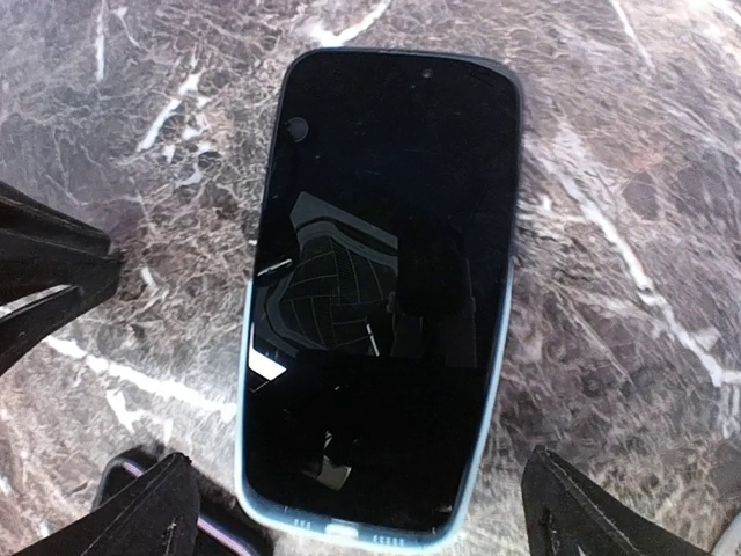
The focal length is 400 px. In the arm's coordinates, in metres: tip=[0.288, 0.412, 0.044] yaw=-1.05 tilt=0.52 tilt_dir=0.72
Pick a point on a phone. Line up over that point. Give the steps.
Phone: at (376, 307)
Where the gripper would land: (366, 458)
Gap right in the picture ≈ 0.003 m
Gap up in the picture ≈ 0.044 m
Picture right, in the arm's axes = (cos(yaw), sin(yaw)) = (cos(-1.05), sin(-1.05)) = (0.498, -0.867)
Picture up, in the arm's axes = (-sin(yaw), cos(yaw)) = (0.867, 0.498)
Move = gap right × picture right + gap up × picture up = 0.003 × (0.498, -0.867) + 0.044 × (0.867, 0.498) = (0.040, 0.019) m
Target = tip + move = (0.288, 0.412) + (0.040, 0.019) = (0.328, 0.431) m
Distance to move = √(0.040² + 0.019²) = 0.044 m
Already lined up (within 0.02 m)? 0.044 ≥ 0.02, so no
